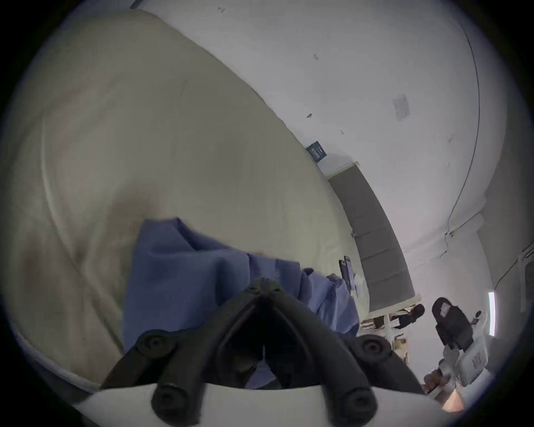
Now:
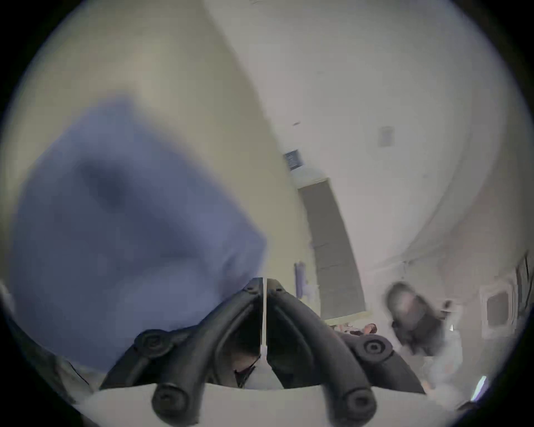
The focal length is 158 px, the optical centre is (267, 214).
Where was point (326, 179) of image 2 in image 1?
[354, 164]
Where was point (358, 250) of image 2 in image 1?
[398, 229]
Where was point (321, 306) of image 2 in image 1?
[370, 299]
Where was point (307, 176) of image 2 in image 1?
[334, 165]
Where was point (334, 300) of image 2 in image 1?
[381, 289]
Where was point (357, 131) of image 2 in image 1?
[372, 107]
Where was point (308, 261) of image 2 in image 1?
[352, 254]
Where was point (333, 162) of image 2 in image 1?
[357, 145]
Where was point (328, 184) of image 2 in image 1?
[357, 168]
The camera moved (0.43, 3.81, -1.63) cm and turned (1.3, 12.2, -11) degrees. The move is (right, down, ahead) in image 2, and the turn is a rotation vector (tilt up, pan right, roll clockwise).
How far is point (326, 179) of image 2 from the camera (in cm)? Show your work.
Same point in image 1: (354, 164)
Lens distortion: too large to triangulate
Depth by eye ≈ 139.8 cm
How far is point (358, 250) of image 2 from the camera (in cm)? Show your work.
Same point in image 1: (398, 229)
Lens distortion: too large to triangulate
Depth by eye ≈ 295.6 cm
